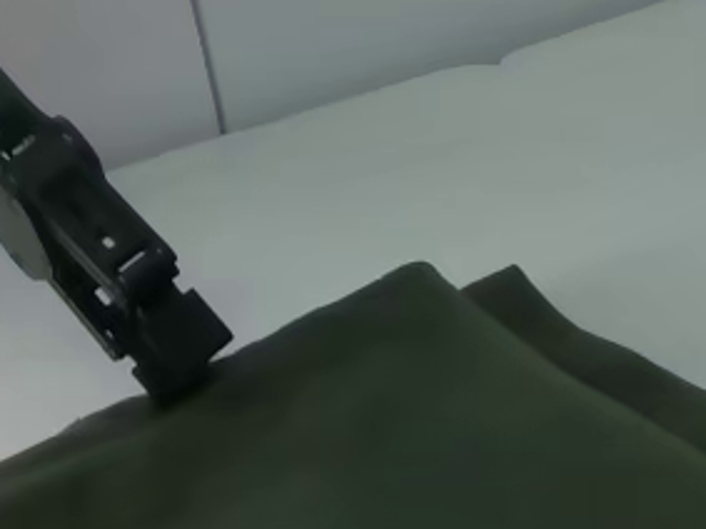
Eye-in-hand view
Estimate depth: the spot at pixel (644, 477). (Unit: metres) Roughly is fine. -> 0.41 m.
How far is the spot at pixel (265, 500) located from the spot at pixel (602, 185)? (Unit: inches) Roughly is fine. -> 10 in.
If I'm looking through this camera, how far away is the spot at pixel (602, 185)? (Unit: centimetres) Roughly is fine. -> 64 cm.
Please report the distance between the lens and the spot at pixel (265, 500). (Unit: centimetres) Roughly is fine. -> 43 cm.
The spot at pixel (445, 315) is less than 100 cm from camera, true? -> Yes.
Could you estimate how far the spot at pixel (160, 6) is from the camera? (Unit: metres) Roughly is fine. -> 0.81 m.
